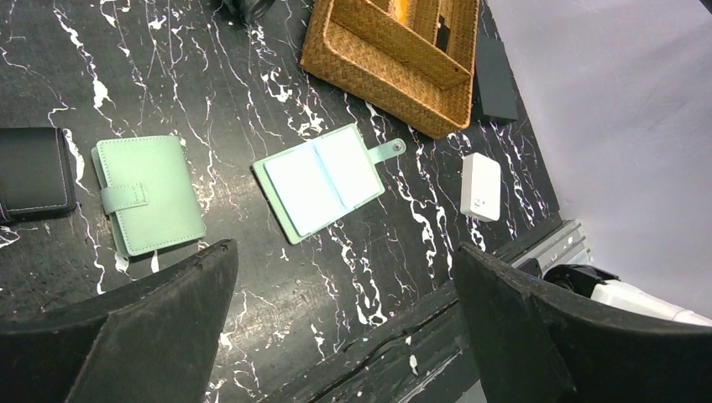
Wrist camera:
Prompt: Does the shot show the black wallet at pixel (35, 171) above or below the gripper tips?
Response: above

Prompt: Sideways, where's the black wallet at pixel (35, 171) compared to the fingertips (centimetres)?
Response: left 25.0

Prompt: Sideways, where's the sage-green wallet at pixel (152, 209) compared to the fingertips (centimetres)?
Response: left 17.5

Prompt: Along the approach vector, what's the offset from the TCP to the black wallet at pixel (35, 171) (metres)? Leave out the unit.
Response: 0.123

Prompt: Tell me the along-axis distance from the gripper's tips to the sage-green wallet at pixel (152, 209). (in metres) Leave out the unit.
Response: 0.123

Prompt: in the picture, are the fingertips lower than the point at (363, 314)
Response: no

